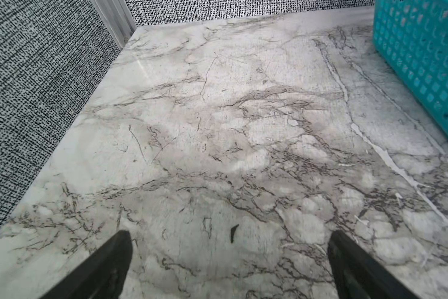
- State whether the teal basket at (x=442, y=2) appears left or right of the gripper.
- Going by the photo, right.
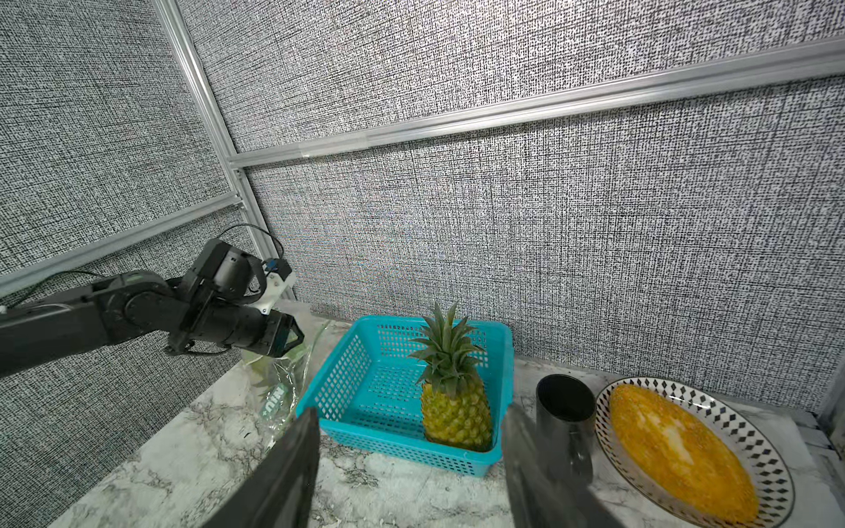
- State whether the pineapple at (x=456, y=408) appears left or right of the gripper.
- Going by the photo, right.
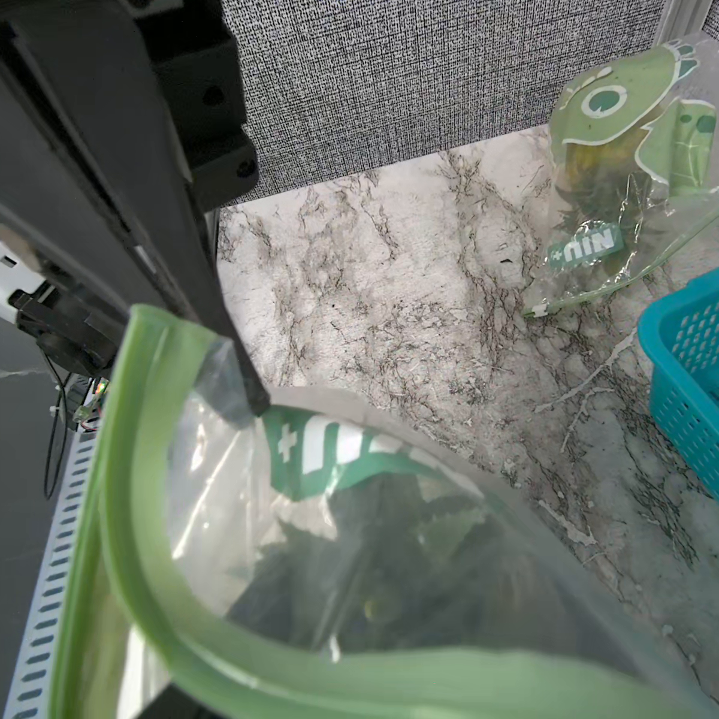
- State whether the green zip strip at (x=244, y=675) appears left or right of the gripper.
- Going by the photo, left.
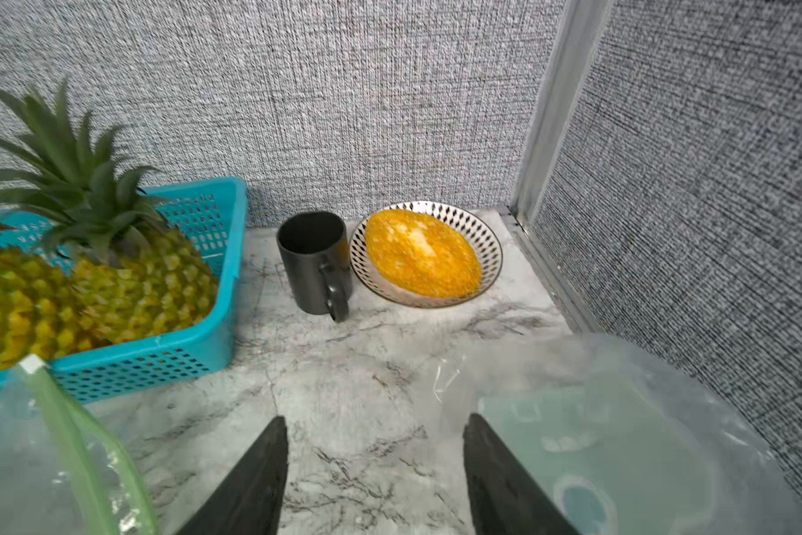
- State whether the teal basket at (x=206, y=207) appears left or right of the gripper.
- Going by the photo, left.
